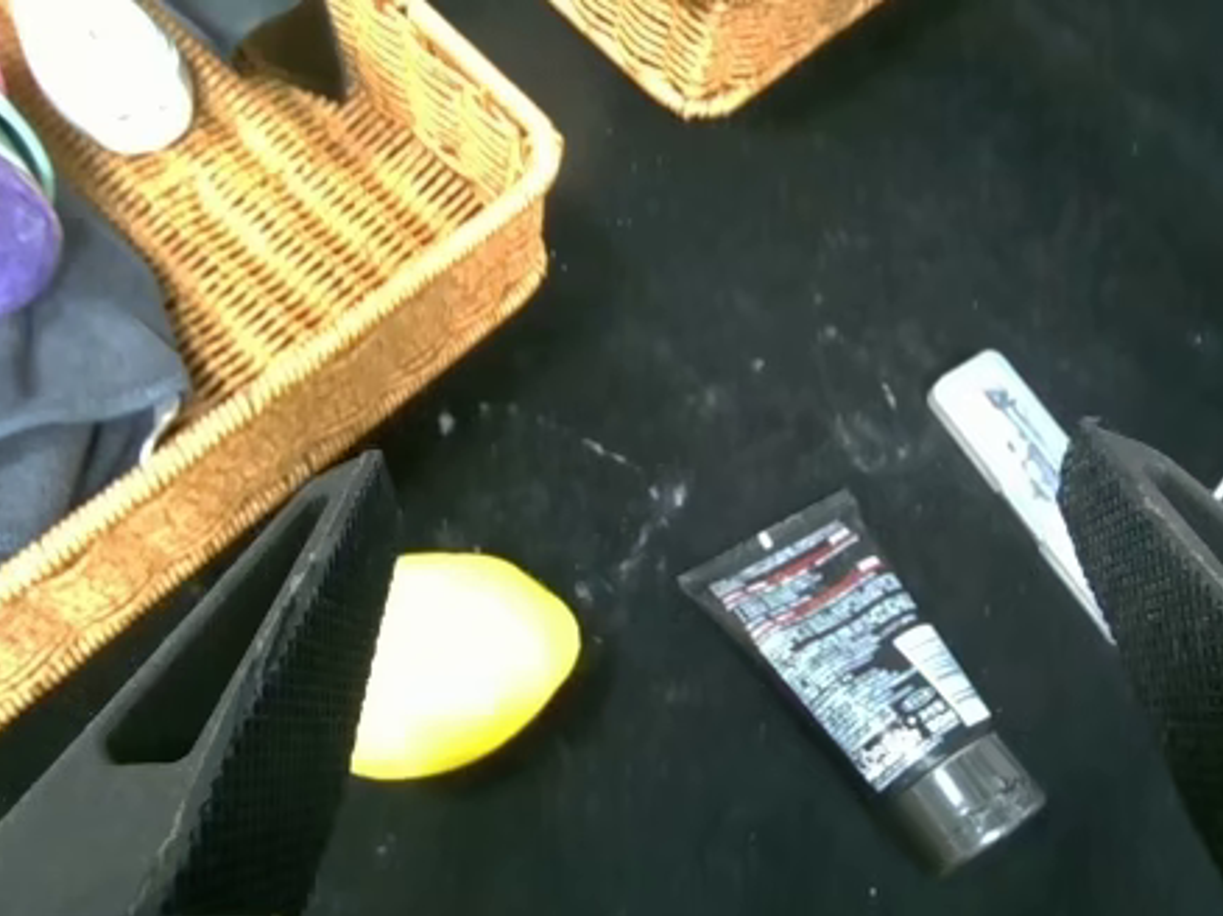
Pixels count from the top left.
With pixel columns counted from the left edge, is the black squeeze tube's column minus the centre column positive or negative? positive
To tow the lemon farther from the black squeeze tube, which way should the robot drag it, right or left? left
